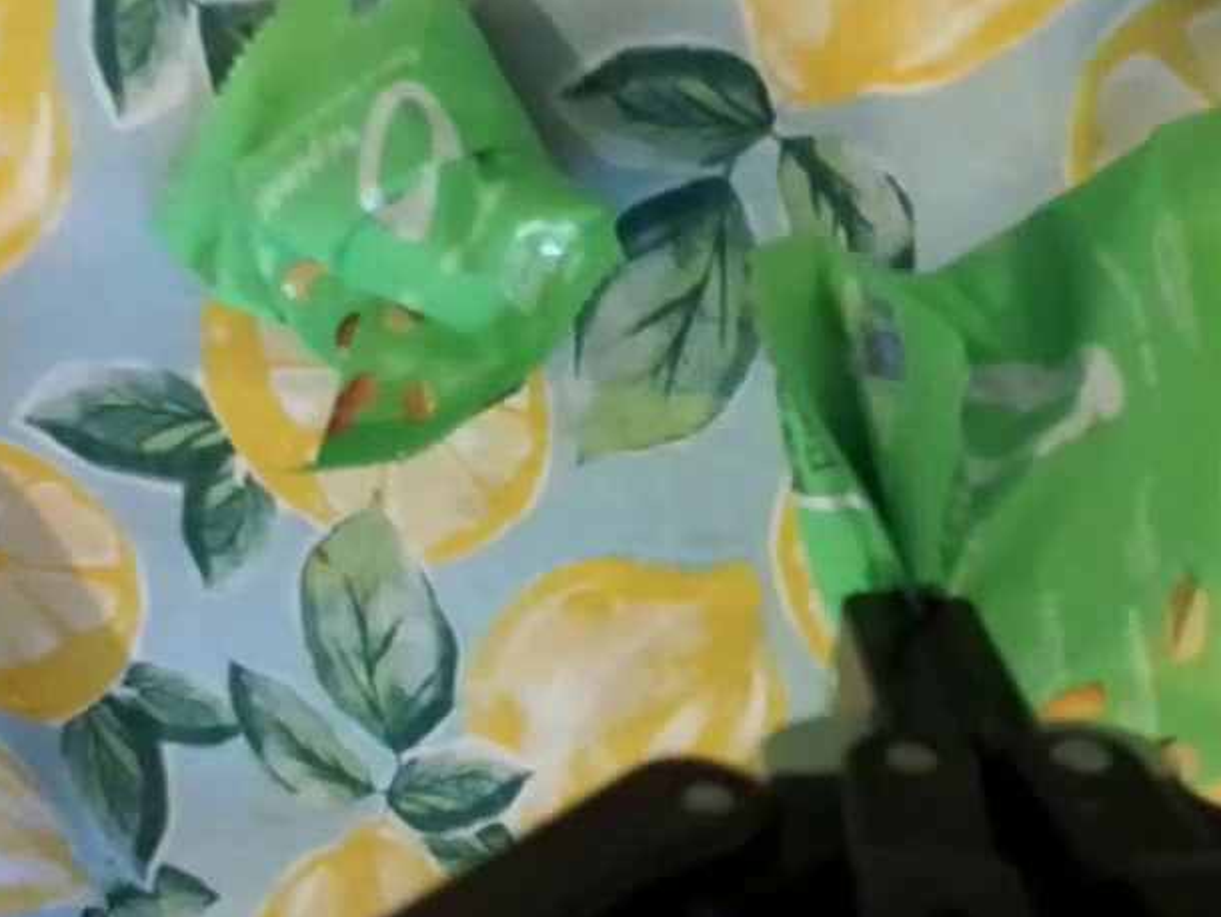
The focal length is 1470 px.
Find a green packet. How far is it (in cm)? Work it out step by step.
Location: (377, 217)
Endpoints: (257, 33), (502, 395)
Apparent size = sqrt((502 - 257)^2 + (395 - 33)^2) = 437 px
Actual size: about 7.9 cm
Distance from the camera = focal length * actual size / apparent size = 1470 * 7.9 / 437 = 26.6 cm
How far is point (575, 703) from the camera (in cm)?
32.1
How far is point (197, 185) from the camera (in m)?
0.27
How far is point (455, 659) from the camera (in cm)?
32.3
